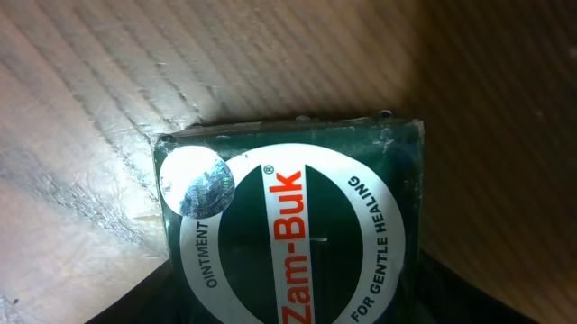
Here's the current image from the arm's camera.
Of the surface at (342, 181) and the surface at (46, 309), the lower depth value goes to the surface at (342, 181).
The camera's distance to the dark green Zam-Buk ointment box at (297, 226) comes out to 6.8 cm.
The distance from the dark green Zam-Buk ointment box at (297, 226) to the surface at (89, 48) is 7.8 cm.
